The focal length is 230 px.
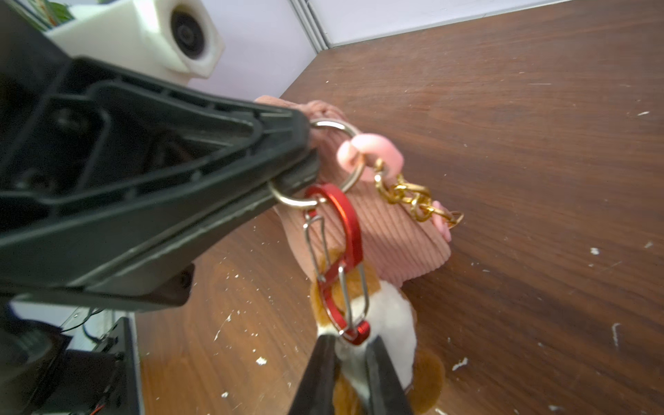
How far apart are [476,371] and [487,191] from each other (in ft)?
0.481

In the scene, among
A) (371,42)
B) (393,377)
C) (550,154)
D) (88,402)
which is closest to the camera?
(393,377)

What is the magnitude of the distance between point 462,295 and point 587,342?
0.232ft

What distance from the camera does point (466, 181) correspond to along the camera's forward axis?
24.3 cm

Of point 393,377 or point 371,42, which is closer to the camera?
point 393,377

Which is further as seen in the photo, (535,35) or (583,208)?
(535,35)

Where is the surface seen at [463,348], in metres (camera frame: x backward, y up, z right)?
(-0.168, -0.094, 0.088)

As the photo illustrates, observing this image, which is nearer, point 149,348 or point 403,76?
point 149,348

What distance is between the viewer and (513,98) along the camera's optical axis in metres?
0.276

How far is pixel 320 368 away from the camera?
73mm

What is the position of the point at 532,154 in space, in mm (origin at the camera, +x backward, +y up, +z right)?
(-224, 49, 184)

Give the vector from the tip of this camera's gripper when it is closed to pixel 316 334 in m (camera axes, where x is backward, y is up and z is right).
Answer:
(-0.134, -0.065, -0.026)

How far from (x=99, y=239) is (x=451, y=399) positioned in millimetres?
202

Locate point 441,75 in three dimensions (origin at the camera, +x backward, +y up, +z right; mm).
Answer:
(-372, 200, 159)

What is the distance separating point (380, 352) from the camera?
77 millimetres

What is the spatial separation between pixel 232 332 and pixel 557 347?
307 millimetres

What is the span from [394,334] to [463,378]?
11.2 centimetres

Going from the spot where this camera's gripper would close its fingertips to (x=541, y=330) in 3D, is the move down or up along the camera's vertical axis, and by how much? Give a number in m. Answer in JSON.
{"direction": "down", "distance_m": 0.024}

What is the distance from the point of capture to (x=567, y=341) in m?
0.144

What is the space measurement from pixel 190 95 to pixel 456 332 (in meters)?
0.210

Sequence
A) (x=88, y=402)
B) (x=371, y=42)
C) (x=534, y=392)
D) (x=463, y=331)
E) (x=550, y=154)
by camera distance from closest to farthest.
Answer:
(x=534, y=392) < (x=463, y=331) < (x=550, y=154) < (x=88, y=402) < (x=371, y=42)

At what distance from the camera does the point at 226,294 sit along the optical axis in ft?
1.078

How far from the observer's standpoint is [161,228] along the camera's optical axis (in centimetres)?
7.0

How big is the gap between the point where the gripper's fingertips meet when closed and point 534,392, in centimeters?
13.4

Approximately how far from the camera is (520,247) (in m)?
0.185

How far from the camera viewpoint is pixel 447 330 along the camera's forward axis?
0.179 meters

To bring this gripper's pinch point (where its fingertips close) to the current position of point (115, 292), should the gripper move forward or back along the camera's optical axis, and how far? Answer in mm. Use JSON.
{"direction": "back", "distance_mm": 19}
